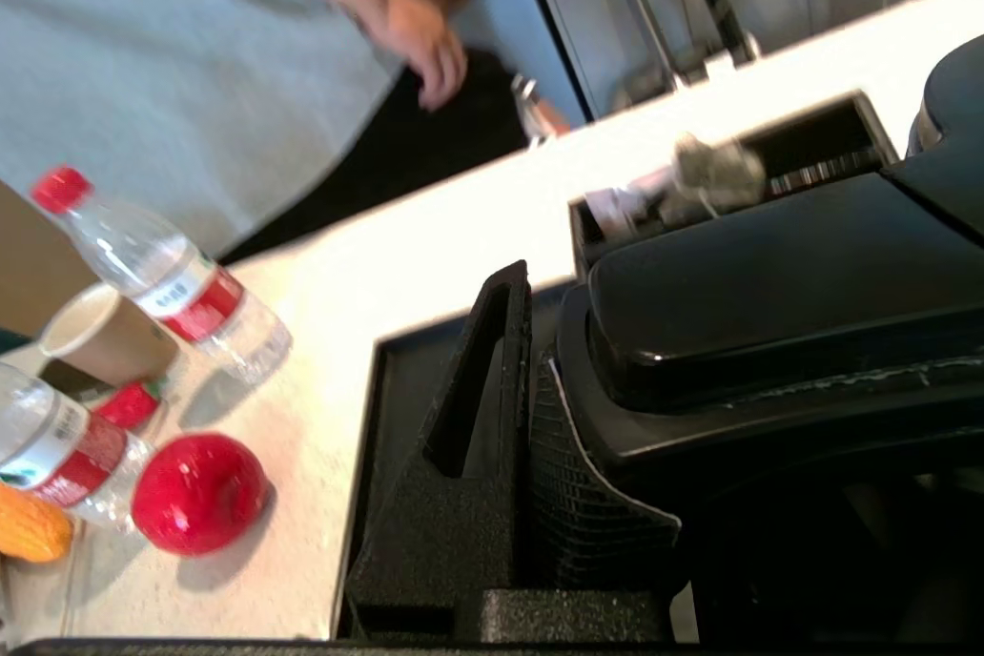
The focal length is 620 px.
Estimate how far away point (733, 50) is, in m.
1.219
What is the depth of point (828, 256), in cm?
7.2
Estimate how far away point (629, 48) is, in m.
1.703
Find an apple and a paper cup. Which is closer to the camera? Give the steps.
Apple: at (199, 493), depth ≈ 38.9 cm
Paper cup: at (100, 337), depth ≈ 52.1 cm
Compare the depths: 38.9 < 52.1
Closer to the camera: apple
